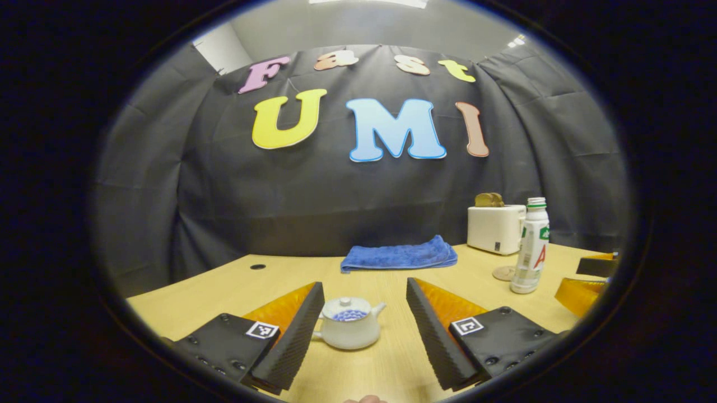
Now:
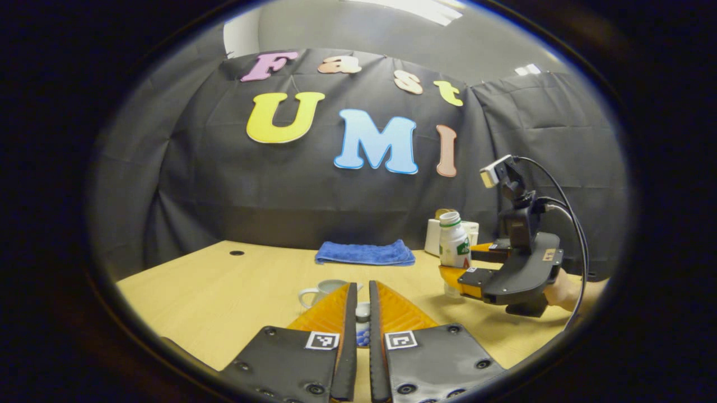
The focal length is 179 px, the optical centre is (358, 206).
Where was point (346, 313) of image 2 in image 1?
on the gripper
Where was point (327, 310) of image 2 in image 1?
on the gripper
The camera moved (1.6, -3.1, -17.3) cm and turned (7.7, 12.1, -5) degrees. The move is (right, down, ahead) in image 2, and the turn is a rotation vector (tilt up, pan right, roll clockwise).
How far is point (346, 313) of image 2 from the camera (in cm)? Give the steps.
Same point in image 1: it moves with the camera, so can't triangulate
Depth by eye ≈ 9.0 cm
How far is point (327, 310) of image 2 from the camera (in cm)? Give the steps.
Same point in image 1: it moves with the camera, so can't triangulate
Depth by eye ≈ 9.3 cm
